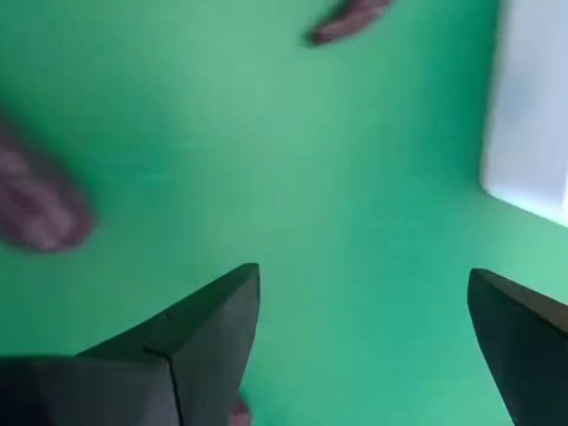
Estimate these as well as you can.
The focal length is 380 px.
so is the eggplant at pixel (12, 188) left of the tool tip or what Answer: yep
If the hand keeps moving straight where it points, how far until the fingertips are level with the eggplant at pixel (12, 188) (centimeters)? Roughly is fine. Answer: 6
